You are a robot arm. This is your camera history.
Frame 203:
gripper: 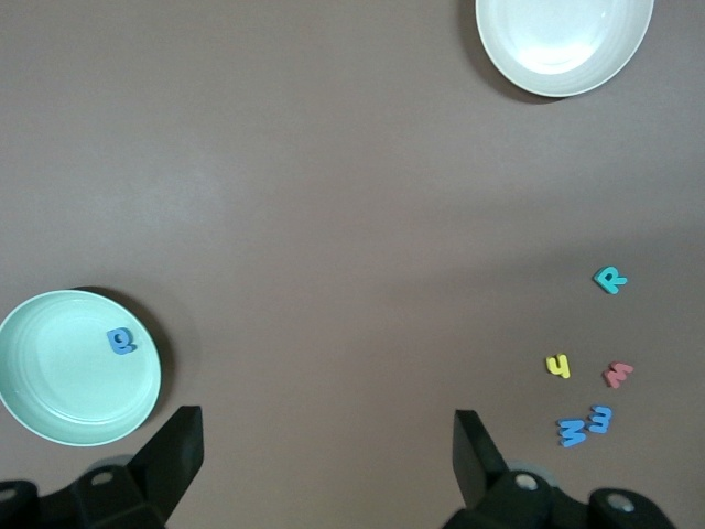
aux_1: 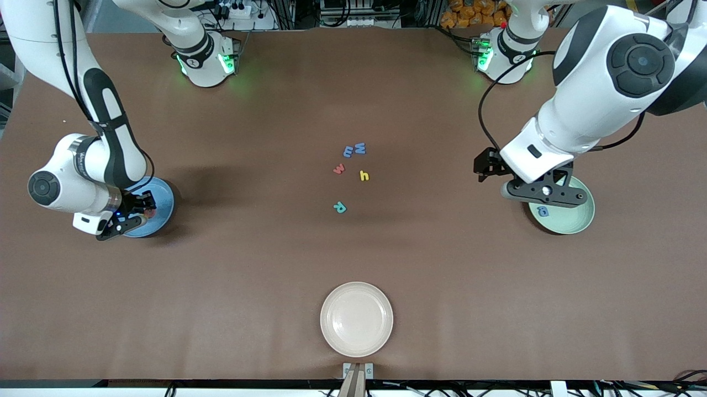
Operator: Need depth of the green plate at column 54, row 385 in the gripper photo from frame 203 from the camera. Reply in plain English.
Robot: I'd estimate 53.4 centimeters.
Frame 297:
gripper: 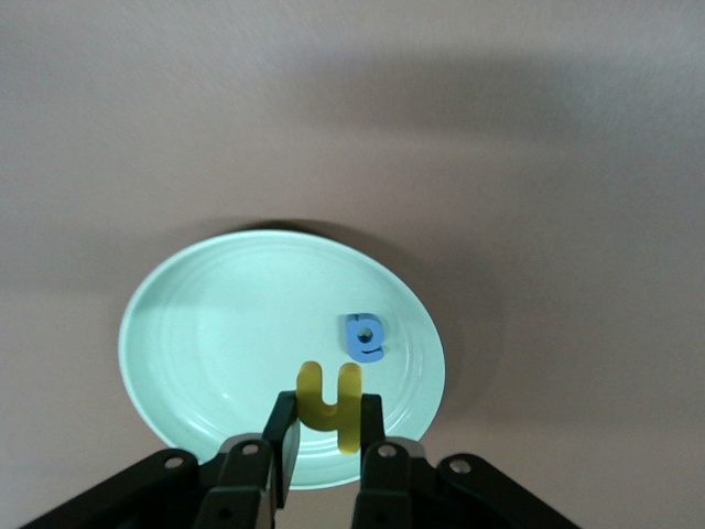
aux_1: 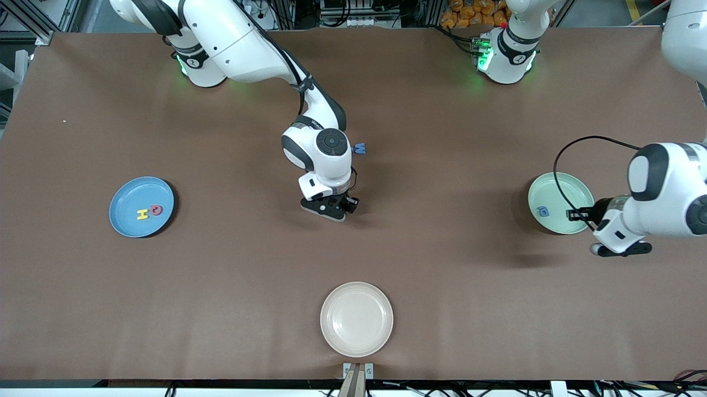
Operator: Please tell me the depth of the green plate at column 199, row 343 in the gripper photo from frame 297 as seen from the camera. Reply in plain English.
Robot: Its depth is about 27.9 centimeters.
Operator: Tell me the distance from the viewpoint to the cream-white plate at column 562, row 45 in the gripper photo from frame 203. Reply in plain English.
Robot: I'd estimate 49.0 centimeters.
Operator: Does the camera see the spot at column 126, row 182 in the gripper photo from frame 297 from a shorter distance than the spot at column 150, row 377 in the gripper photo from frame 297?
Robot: yep
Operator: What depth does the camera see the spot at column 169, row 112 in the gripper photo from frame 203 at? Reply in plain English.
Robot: That's 49.2 centimeters.
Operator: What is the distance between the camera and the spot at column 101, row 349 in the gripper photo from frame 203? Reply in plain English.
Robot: 52.9 centimeters, roughly.
